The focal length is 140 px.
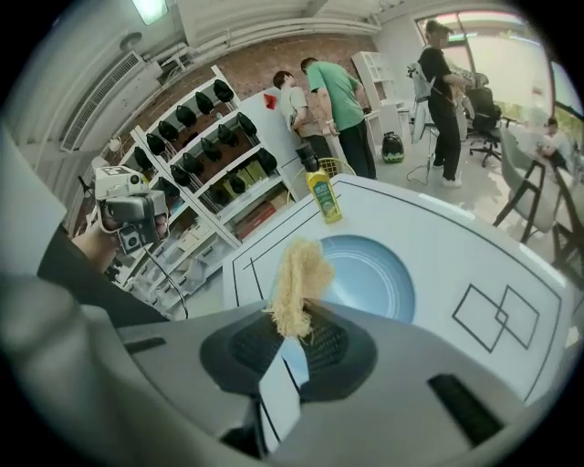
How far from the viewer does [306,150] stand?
24.8 centimetres

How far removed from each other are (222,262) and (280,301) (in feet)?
6.548

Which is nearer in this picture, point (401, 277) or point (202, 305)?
point (401, 277)

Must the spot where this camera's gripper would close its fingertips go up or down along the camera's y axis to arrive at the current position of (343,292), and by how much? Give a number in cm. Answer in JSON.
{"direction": "down", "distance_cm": 5.8}

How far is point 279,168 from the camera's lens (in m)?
1.515

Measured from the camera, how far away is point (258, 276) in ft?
1.204

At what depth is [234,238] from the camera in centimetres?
173.0

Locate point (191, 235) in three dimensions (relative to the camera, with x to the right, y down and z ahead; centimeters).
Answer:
(-124.9, 6.8, 150.8)

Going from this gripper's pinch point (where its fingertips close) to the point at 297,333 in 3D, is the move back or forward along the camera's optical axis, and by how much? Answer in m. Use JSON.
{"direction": "back", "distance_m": 0.019}

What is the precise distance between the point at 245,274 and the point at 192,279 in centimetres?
178.7

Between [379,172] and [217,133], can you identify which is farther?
[379,172]

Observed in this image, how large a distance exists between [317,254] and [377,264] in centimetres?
16.6

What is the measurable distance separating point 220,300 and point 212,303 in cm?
16.7

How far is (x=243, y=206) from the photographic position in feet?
5.152

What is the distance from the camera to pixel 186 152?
3.493 ft

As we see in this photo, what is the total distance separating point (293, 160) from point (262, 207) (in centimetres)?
79.6

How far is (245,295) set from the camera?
0.341 meters

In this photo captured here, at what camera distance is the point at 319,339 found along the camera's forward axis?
7.8 cm

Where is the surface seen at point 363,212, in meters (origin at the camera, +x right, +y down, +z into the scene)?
(0.189, -0.048, 0.332)

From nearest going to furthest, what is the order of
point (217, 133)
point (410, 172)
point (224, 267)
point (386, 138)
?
point (224, 267) < point (217, 133) < point (410, 172) < point (386, 138)

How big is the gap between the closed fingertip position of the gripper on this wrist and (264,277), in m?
0.266

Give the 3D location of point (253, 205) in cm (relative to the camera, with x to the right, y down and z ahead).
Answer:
(-59.2, -38.9, 210.4)

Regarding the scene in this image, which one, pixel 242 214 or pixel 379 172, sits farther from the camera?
pixel 242 214

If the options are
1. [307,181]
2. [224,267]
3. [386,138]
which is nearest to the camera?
[307,181]

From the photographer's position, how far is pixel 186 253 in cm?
156.6

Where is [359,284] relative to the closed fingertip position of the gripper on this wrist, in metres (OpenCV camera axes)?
(0.127, 0.042, 0.114)

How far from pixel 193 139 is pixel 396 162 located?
2.562 metres
